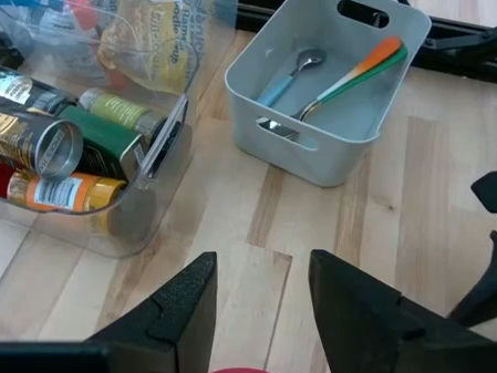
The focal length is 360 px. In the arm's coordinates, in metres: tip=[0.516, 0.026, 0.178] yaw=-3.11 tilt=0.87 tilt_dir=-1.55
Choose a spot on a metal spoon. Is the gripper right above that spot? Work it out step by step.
Metal spoon: at (311, 57)
Spot straight below the gripper: (243, 352)
Offset right in the picture ≈ 0.083 m
Offset up in the picture ≈ 0.320 m
Picture right, in the arm's axes = (cos(yaw), sin(yaw)) = (cos(-3.11), sin(-3.11)) = (-1.000, -0.032)
Picture up, in the arm's axes = (-sin(yaw), cos(yaw)) = (0.032, -1.000)
Move = offset right · picture right + offset up · picture up = 0.083 · (-1.000, -0.032) + 0.320 · (0.032, -1.000) = (-0.073, -0.323) m
New position = tip + move = (0.516, 0.026) + (-0.073, -0.323) = (0.443, -0.297) m
Length of the move = √((-0.073)² + (-0.323)²) = 0.331 m
Lined up (within 0.02 m)? 0.331 ≥ 0.02, so no
